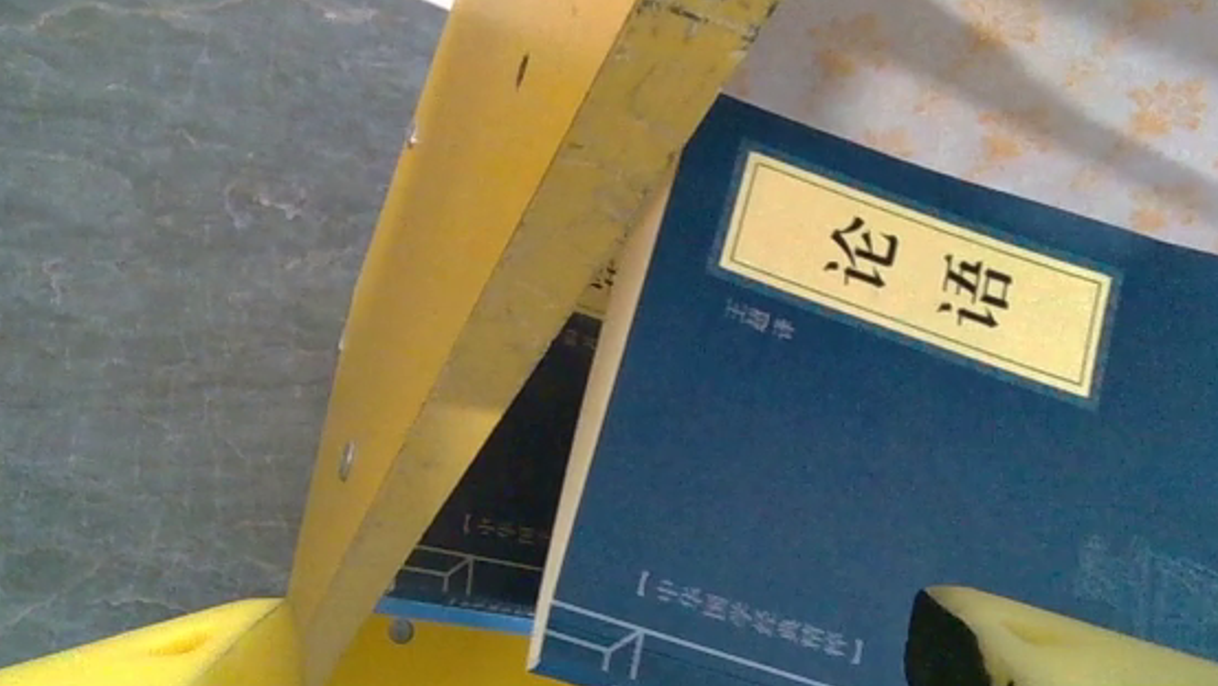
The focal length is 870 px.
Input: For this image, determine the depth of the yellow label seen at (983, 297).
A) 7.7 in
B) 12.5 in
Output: A
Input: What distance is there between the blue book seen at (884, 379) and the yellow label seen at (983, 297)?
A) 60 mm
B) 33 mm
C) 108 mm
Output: B
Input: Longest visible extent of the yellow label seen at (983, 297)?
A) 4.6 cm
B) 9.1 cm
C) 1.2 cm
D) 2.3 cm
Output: B
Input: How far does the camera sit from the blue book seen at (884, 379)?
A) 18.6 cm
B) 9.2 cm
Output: A
